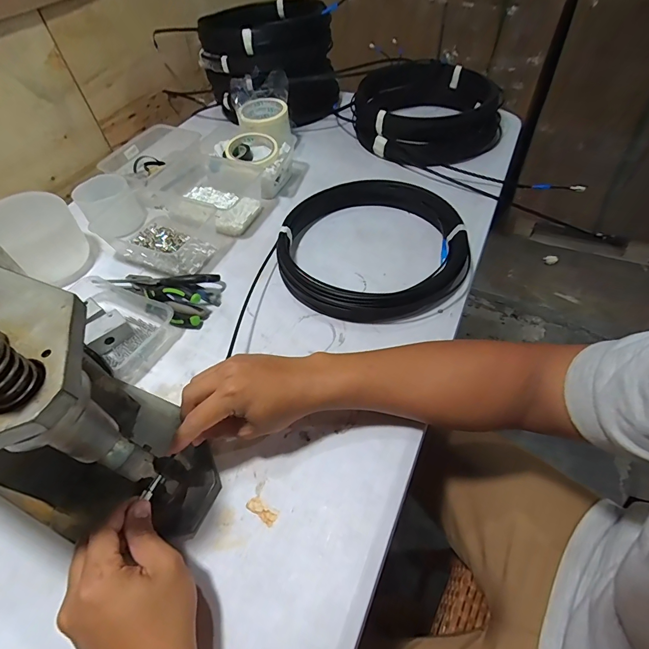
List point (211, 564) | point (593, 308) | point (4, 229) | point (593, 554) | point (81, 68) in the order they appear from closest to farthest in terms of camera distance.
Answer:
point (211, 564), point (593, 554), point (4, 229), point (81, 68), point (593, 308)

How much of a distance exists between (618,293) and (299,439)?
1.484 m

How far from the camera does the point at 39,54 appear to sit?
70.7 centimetres

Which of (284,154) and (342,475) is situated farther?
(284,154)

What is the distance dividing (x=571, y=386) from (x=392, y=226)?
1.251 ft

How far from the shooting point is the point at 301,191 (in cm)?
70.5

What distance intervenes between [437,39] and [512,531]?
139.2cm

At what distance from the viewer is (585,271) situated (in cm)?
144.0

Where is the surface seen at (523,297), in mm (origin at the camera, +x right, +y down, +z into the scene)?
(754, -103, 1402)

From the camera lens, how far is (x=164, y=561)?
28.4 cm

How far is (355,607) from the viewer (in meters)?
0.309

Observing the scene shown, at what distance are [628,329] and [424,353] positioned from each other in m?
1.284

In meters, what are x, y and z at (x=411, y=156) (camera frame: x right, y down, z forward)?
(0.164, -0.316, 0.692)

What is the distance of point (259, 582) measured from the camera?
0.324 metres

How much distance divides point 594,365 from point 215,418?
32.7 centimetres

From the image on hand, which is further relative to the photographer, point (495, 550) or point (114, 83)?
point (114, 83)

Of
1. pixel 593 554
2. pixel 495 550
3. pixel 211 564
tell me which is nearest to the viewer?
pixel 211 564

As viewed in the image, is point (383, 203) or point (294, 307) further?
point (383, 203)

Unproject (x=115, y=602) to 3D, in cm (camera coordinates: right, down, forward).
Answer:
(-14.2, 18.8, 25.1)

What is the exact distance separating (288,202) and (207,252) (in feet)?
0.599

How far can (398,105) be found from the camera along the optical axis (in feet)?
3.015

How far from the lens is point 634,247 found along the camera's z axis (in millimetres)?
1435

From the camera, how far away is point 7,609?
335 millimetres
